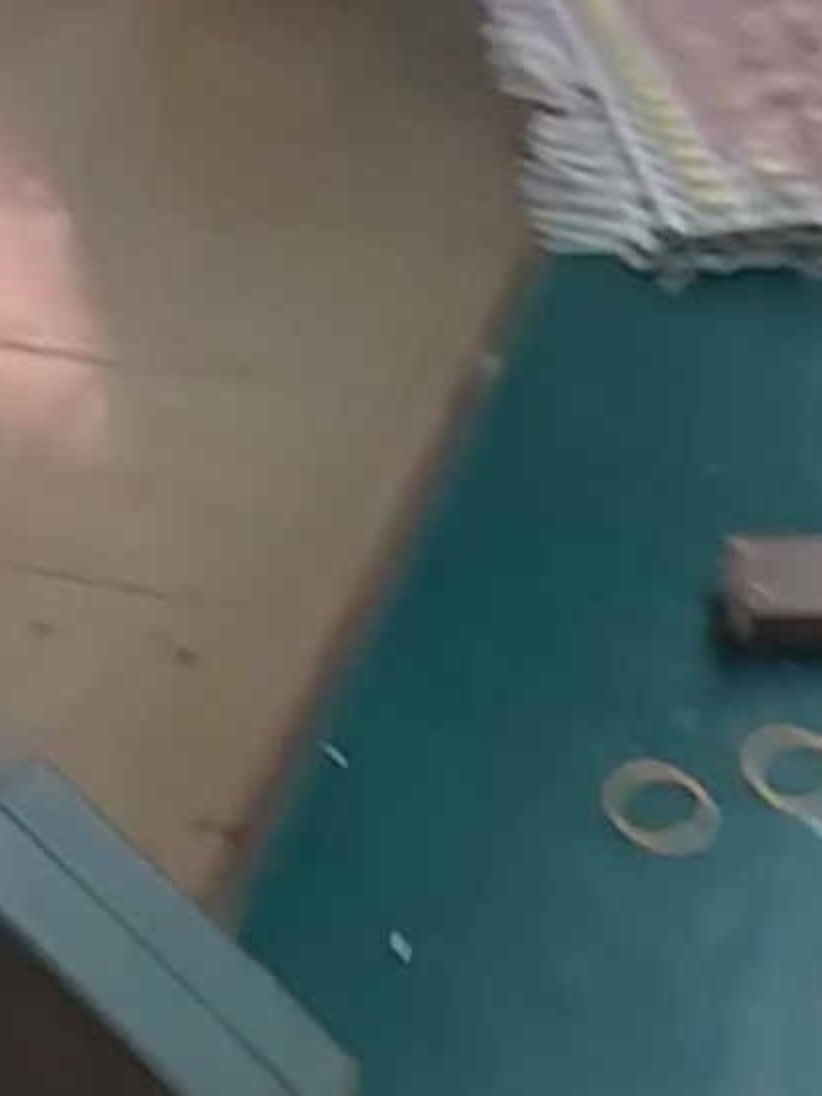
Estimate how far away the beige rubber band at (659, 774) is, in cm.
41.9
